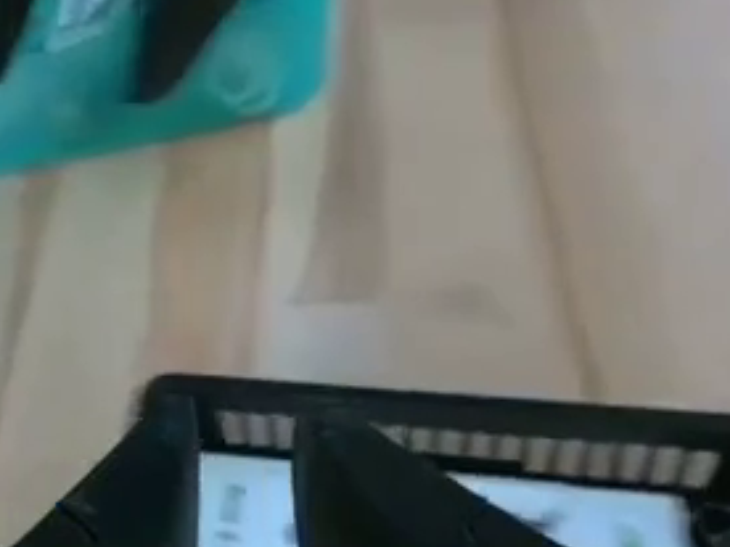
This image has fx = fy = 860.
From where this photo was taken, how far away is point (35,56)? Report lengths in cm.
30.6 cm
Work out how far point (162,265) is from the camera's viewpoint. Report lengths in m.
0.311 m
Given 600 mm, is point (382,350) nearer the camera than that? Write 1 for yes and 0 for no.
1
